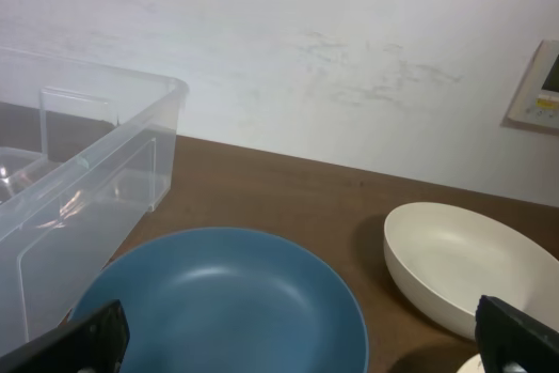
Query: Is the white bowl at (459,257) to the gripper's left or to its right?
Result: Right.
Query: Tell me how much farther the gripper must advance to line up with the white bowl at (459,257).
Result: 0.290 m.
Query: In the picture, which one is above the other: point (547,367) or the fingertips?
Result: The fingertips.
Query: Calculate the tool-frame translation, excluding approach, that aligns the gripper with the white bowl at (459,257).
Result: Right: 0.206 m, down: 0.183 m.
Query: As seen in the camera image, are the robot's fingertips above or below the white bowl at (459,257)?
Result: Below.
